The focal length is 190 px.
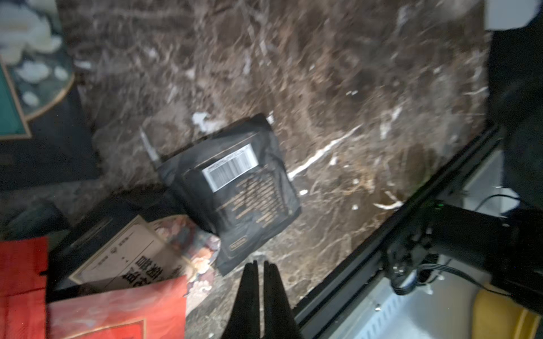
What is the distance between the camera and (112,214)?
0.10 m

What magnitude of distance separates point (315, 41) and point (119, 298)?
0.20 metres

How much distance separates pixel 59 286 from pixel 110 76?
9.8cm

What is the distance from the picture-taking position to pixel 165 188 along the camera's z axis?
11.6 cm

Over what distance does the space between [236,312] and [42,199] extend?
10.8 cm

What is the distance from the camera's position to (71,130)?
9.3cm

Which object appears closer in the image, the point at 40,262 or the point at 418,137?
the point at 40,262

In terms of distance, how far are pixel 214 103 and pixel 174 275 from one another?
0.337ft

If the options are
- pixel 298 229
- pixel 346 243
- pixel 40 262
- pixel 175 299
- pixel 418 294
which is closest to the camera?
pixel 40 262

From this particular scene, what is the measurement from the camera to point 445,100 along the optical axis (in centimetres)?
26.2

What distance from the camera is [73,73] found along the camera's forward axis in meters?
0.09

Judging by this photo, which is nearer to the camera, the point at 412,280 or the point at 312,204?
the point at 312,204

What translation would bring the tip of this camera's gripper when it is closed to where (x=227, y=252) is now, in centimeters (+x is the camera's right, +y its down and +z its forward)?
(-2.9, 1.0, 4.5)

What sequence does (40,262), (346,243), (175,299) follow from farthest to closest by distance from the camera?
1. (346,243)
2. (175,299)
3. (40,262)

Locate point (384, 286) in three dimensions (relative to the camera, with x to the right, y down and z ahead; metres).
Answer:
(0.150, 0.145, 0.242)

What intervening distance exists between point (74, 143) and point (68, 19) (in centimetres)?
5.4

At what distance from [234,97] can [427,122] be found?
0.26m

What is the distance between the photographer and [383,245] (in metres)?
0.23

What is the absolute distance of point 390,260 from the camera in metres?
0.23

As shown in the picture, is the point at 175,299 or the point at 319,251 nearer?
the point at 175,299

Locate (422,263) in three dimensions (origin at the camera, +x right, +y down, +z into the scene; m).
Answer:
(0.211, 0.124, 0.257)

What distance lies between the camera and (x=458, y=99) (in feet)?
0.91

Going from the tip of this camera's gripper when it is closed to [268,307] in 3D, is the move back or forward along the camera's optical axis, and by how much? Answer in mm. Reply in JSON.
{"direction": "back", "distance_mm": 27}

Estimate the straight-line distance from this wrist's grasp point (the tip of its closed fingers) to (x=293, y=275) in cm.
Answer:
9.3

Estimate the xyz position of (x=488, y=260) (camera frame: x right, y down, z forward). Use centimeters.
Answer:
(23.5, 9.5, 20.1)

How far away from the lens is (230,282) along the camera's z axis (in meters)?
0.15

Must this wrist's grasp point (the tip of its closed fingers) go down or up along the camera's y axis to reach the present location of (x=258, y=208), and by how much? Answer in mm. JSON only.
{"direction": "up", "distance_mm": 19}
